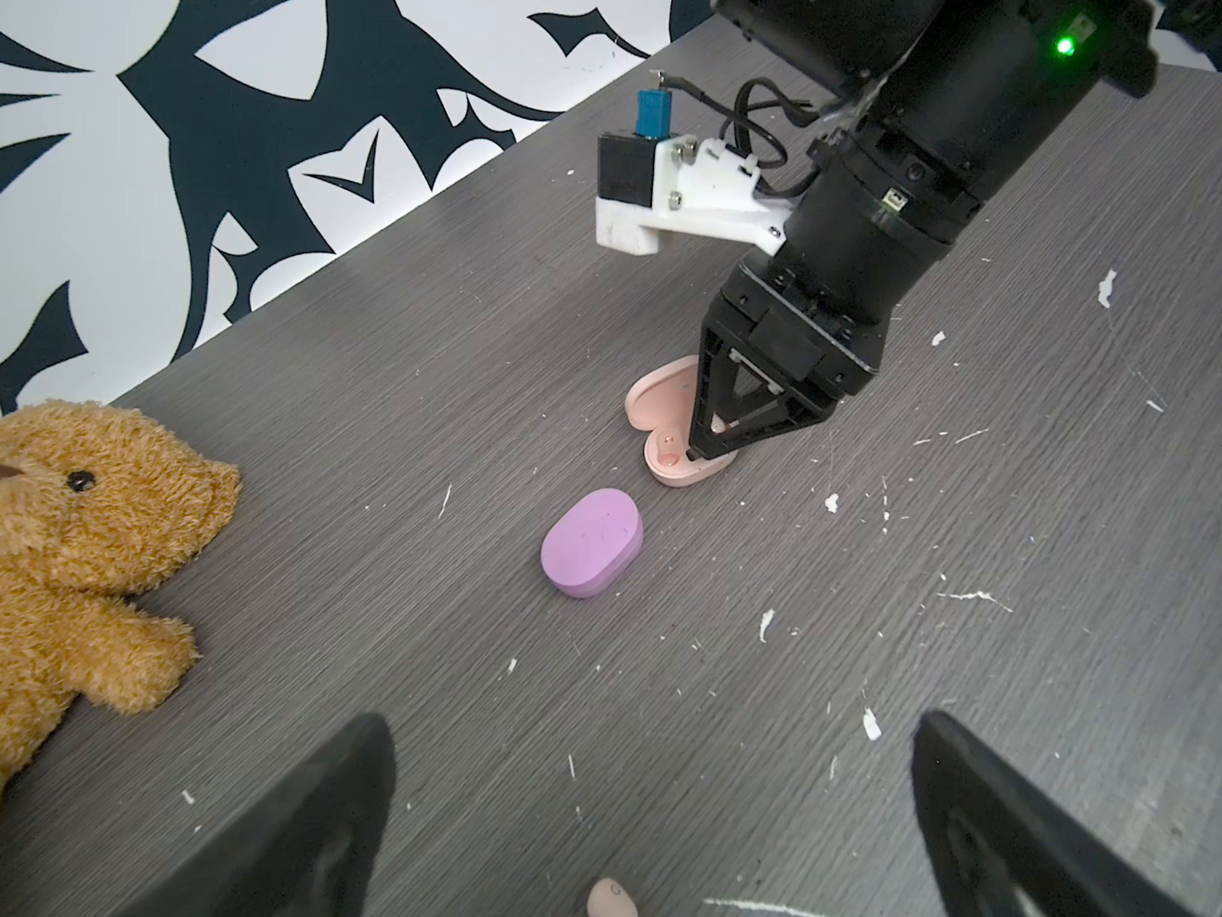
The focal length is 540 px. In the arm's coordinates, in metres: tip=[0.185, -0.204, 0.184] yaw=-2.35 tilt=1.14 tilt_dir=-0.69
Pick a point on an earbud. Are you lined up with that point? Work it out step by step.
Earbud: at (613, 910)
Going straight down, the gripper lands at: (719, 834)
Offset right in the picture ≈ -0.044 m
Offset up in the picture ≈ -0.024 m
Picture right, in the arm's axes = (cos(yaw), sin(yaw)) = (cos(-2.35), sin(-2.35)) = (-0.703, -0.711)
Picture up, in the arm's axes = (-sin(yaw), cos(yaw)) = (0.711, -0.703)
Move = offset right × picture right + offset up × picture up = -0.044 × (-0.703, -0.711) + (-0.024) × (0.711, -0.703) = (0.014, 0.048) m
Goal = tip + move = (0.185, -0.204) + (0.014, 0.048) = (0.199, -0.156) m
Distance to move = √(0.014² + 0.048²) = 0.050 m
Lined up (within 0.02 m)? 0.050 ≥ 0.02, so no
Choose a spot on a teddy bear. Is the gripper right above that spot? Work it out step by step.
Teddy bear: at (52, 513)
Going straight down, the gripper lands at: (719, 834)
Offset right in the picture ≈ -0.346 m
Offset up in the picture ≈ 0.136 m
Picture right, in the arm's axes = (cos(yaw), sin(yaw)) = (cos(-2.35), sin(-2.35)) = (-0.703, -0.711)
Picture up, in the arm's axes = (-sin(yaw), cos(yaw)) = (0.711, -0.703)
Move = offset right × picture right + offset up × picture up = -0.346 × (-0.703, -0.711) + 0.136 × (0.711, -0.703) = (0.340, 0.150) m
Goal = tip + move = (0.185, -0.204) + (0.340, 0.150) = (0.525, -0.054) m
Distance to move = √(0.340² + 0.150²) = 0.372 m
Lined up (within 0.02 m)? 0.372 ≥ 0.02, so no
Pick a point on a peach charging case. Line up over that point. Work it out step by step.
Peach charging case: at (661, 400)
Going straight down, the gripper lands at: (719, 834)
Offset right in the picture ≈ -0.013 m
Offset up in the picture ≈ 0.192 m
Picture right, in the arm's axes = (cos(yaw), sin(yaw)) = (cos(-2.35), sin(-2.35)) = (-0.703, -0.711)
Picture up, in the arm's axes = (-sin(yaw), cos(yaw)) = (0.711, -0.703)
Move = offset right × picture right + offset up × picture up = -0.013 × (-0.703, -0.711) + 0.192 × (0.711, -0.703) = (0.146, -0.126) m
Goal = tip + move = (0.185, -0.204) + (0.146, -0.126) = (0.331, -0.330) m
Distance to move = √(0.146² + (-0.126)²) = 0.193 m
Already lined up (within 0.02 m)? 0.193 ≥ 0.02, so no
